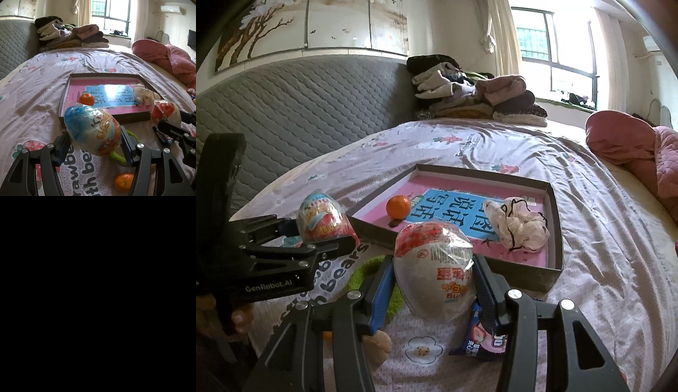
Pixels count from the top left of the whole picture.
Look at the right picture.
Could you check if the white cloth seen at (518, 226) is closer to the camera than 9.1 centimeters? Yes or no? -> No.
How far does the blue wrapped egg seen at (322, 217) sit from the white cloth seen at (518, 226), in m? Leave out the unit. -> 0.195
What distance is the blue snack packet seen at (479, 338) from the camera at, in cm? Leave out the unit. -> 11.9
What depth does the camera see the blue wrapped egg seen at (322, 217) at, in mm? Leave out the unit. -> 142
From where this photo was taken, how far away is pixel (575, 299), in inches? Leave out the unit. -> 5.6
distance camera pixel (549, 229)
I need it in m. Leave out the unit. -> 0.227
